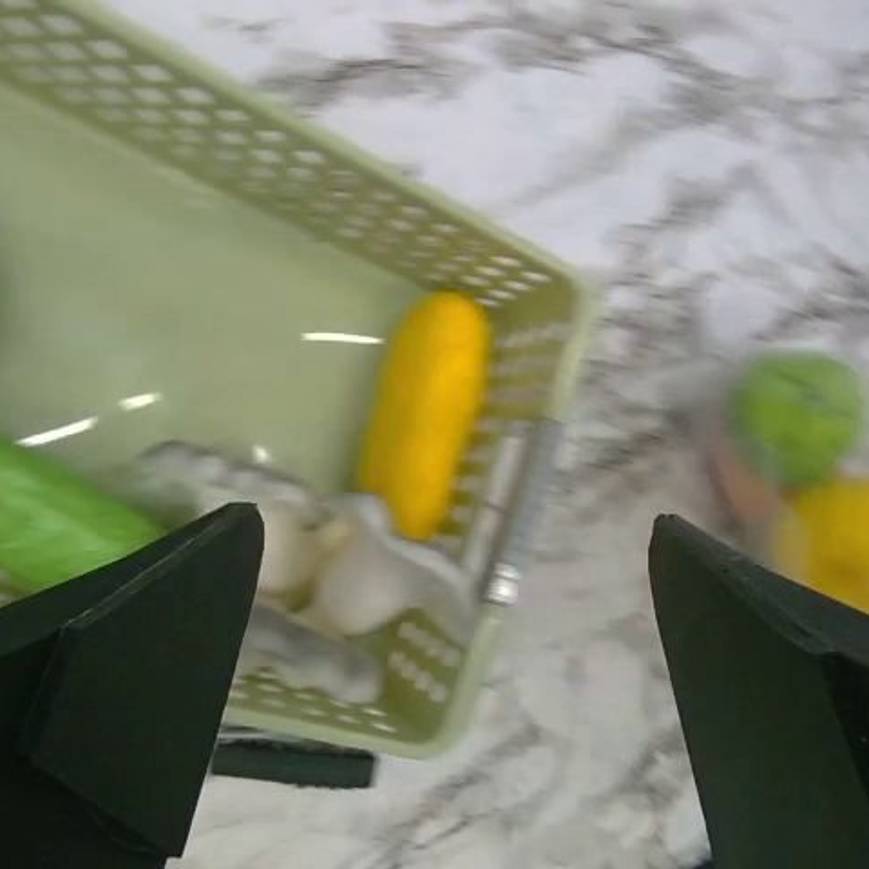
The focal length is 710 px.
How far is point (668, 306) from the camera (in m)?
0.426
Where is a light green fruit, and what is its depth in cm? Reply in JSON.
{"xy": [797, 399], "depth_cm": 35.4}
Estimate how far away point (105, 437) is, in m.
0.298
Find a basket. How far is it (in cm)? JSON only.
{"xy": [194, 263], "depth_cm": 31.4}
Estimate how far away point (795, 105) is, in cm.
47.3
